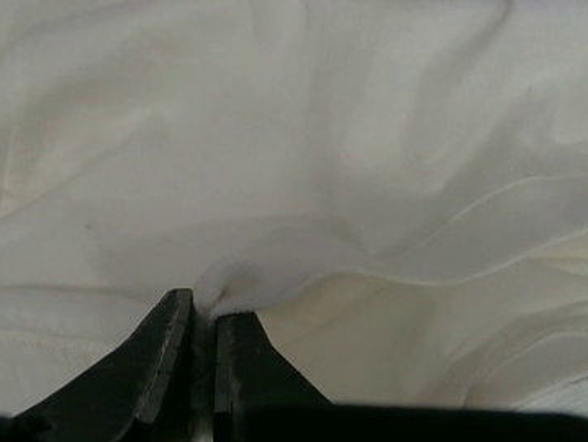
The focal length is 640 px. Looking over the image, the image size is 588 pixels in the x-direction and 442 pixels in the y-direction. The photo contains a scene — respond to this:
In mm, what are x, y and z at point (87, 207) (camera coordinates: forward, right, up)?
(229, -76, 5)

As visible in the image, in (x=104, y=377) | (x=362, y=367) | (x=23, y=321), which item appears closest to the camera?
(x=104, y=377)

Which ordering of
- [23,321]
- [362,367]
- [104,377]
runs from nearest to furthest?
[104,377]
[23,321]
[362,367]

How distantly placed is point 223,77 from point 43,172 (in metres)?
0.075

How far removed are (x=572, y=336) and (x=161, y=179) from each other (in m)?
0.167

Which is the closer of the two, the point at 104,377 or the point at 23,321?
the point at 104,377

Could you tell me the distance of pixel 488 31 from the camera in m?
0.226

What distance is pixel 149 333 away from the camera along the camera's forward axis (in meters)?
0.112

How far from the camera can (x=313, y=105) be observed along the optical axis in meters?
0.228

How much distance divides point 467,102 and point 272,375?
0.527 ft

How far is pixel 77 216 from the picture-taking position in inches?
9.00

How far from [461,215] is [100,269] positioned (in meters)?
0.132

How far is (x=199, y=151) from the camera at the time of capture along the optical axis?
231 millimetres

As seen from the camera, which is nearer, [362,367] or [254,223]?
[254,223]

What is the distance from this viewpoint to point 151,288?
0.745ft

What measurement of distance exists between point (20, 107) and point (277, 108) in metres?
0.090

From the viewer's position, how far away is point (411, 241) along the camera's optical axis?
0.776 ft

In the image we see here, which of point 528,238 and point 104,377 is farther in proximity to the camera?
point 528,238

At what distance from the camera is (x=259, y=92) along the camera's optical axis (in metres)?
0.229

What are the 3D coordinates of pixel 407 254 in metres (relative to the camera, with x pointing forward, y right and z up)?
(0.236, 0.040, -0.012)

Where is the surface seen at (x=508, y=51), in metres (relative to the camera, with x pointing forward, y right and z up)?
(0.226, 0.072, 0.057)

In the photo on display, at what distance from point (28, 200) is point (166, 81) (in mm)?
68

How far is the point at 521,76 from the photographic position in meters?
0.228
